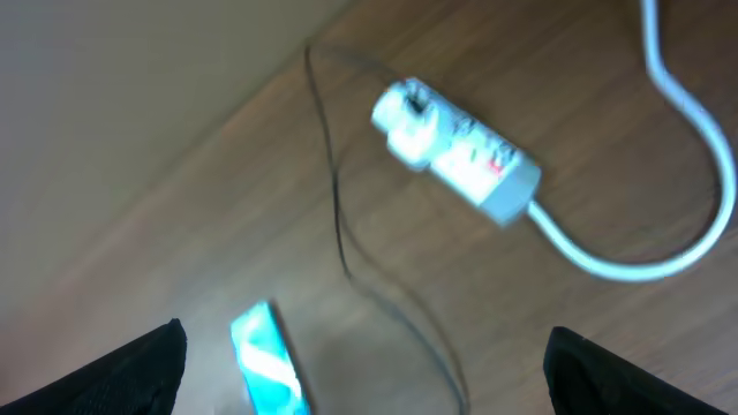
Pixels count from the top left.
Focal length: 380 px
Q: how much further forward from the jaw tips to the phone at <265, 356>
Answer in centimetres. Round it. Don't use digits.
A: twenty-six centimetres
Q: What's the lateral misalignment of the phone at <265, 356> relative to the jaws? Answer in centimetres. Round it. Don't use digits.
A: left by twelve centimetres
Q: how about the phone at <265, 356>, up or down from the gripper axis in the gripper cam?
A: down
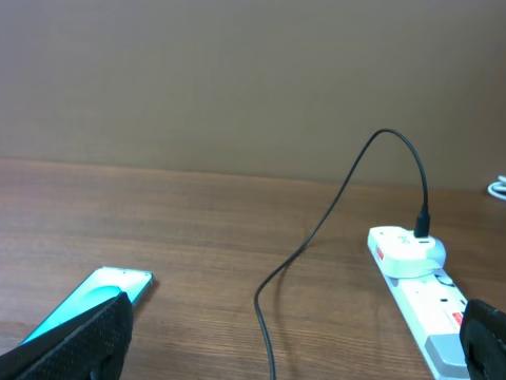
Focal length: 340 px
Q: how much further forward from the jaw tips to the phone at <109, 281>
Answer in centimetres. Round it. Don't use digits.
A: twenty-one centimetres
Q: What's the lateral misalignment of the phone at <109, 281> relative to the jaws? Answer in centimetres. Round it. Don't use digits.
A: left by twenty centimetres
